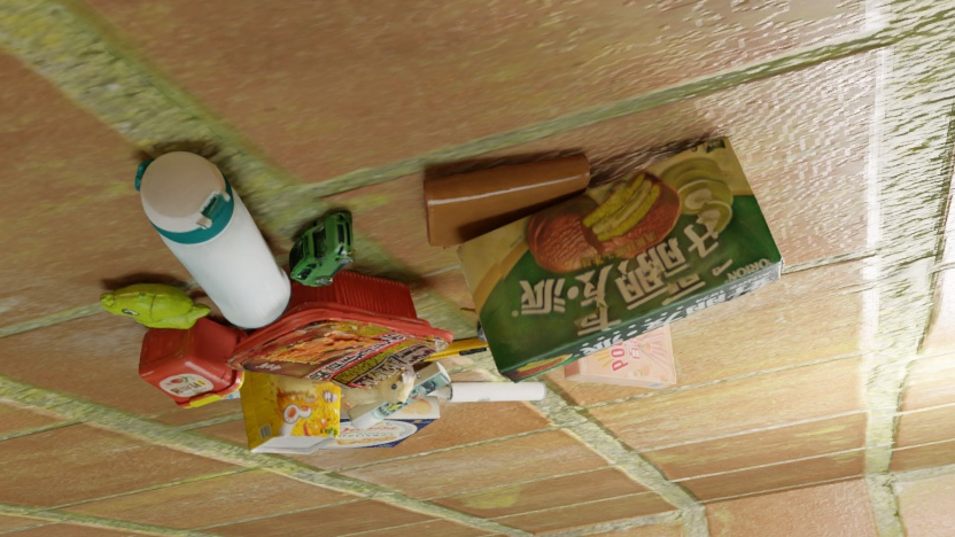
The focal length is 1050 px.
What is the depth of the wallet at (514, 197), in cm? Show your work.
Endpoints: (425, 212), (587, 186)
Physical size ≈ 13.4 cm
Size in pixels = √((587 - 425)² + (212 - 186)²) = 164 px
Depth = focal length × physical size / size in pixels = 1050 × 13.4 / 164 = 85.8 cm
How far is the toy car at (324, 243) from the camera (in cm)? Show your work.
Endpoints: (326, 213), (326, 285)
Physical size ≈ 6.1 cm
Size in pixels = 285 - 213 = 72 px
Depth = focal length × physical size / size in pixels = 1050 × 6.1 / 72 = 89.0 cm
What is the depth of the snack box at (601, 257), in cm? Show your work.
Endpoints: (477, 323), (760, 208)
Physical size ≈ 24.6 cm
Size in pixels = √((760 - 477)² + (323 - 208)²) = 305 px
Depth = focal length × physical size / size in pixels = 1050 × 24.6 / 305 = 84.7 cm
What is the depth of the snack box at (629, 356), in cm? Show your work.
Endpoints: (566, 379), (671, 338)
Physical size ≈ 12.9 cm
Size in pixels = √((671 - 566)² + (379 - 338)²) = 113 px
Depth = focal length × physical size / size in pixels = 1050 × 12.9 / 113 = 119.9 cm
